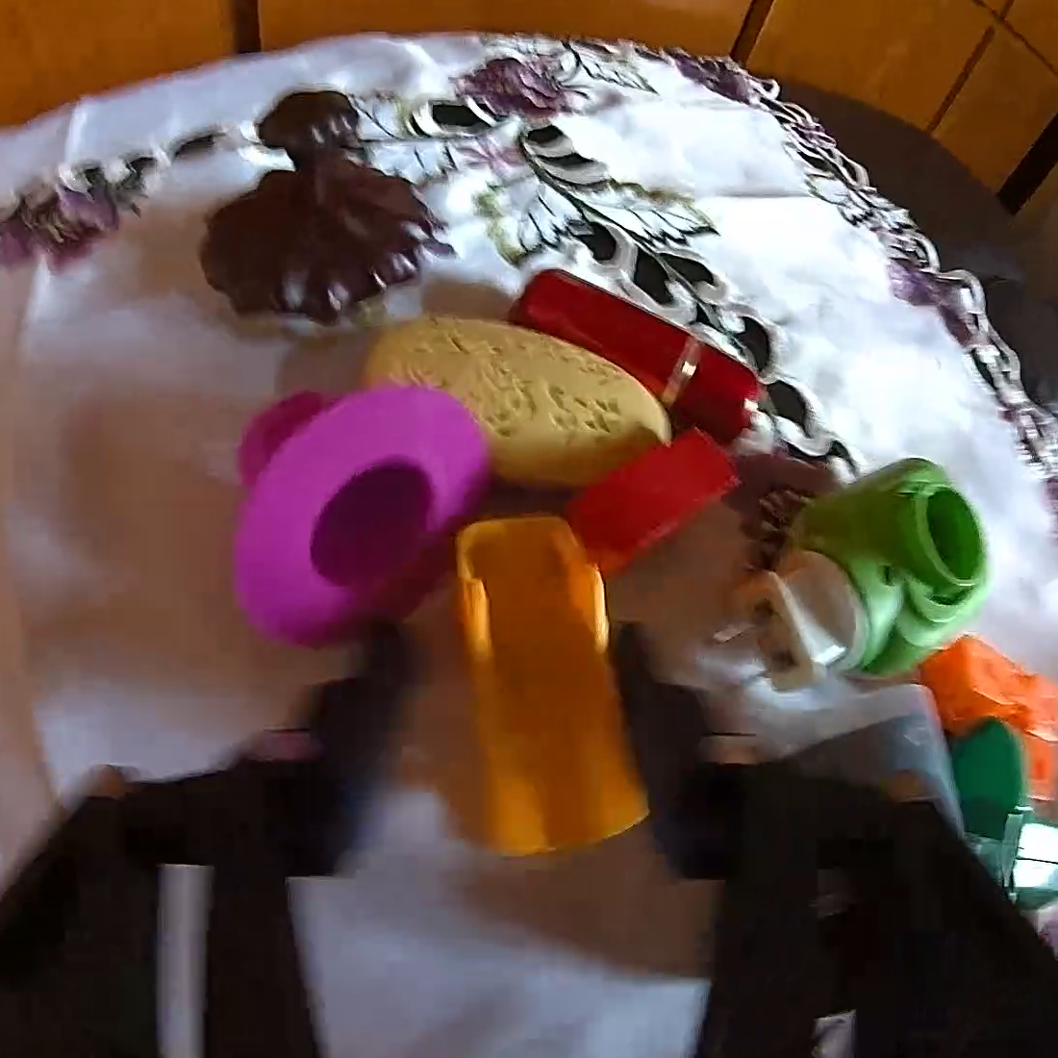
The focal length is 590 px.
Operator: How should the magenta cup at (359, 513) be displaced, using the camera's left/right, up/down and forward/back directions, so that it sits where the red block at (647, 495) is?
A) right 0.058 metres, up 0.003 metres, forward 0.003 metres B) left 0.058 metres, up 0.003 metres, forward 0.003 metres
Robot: A)
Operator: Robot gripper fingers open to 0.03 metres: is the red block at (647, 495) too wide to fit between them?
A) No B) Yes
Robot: A)
